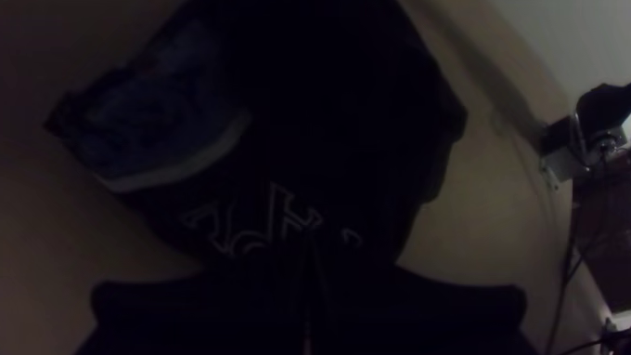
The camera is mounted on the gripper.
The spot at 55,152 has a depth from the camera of 0.16 m.
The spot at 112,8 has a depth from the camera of 0.20 m.
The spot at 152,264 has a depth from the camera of 0.17 m.
